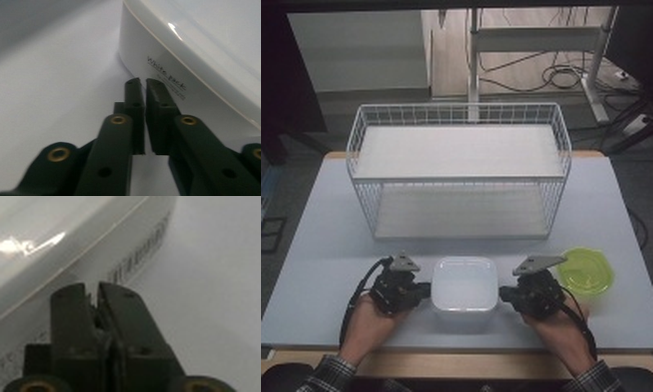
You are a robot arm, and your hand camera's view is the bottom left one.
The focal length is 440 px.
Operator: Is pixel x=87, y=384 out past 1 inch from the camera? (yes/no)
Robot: Yes.
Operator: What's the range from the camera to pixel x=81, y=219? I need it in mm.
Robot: Around 89 millimetres.
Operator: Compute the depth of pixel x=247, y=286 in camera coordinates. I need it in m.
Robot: Around 0.154 metres.
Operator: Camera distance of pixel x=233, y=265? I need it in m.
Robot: Around 0.157 metres.
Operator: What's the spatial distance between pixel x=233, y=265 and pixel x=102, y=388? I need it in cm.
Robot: Around 9.1 centimetres.
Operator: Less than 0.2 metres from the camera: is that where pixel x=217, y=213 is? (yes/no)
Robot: Yes.
